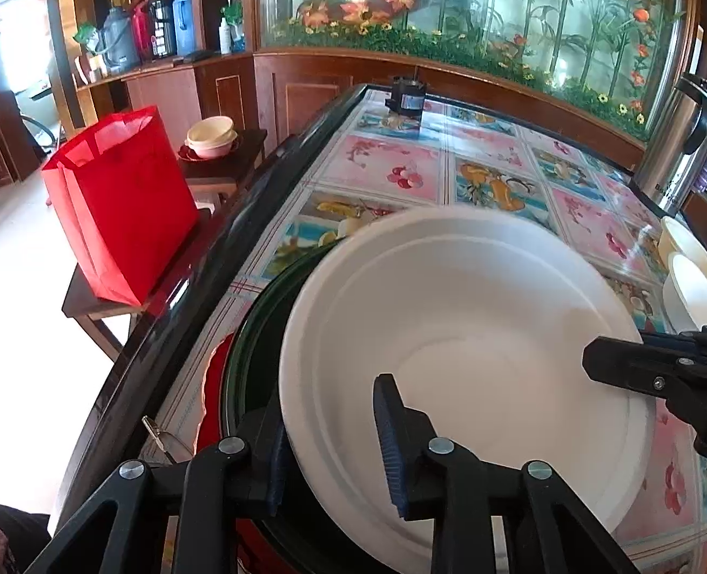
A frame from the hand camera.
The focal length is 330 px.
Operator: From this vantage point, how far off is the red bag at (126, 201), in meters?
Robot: It's 0.418 meters away.
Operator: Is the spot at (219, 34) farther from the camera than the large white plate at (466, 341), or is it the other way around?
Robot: The spot at (219, 34), by depth.
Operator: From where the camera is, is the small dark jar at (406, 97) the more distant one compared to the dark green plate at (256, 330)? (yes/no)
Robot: yes
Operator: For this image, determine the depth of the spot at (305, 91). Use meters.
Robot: The spot at (305, 91) sits about 1.200 meters away.
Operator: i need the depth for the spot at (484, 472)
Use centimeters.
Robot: The spot at (484, 472) sits about 6.6 centimeters away.
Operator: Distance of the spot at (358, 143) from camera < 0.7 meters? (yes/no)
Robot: yes
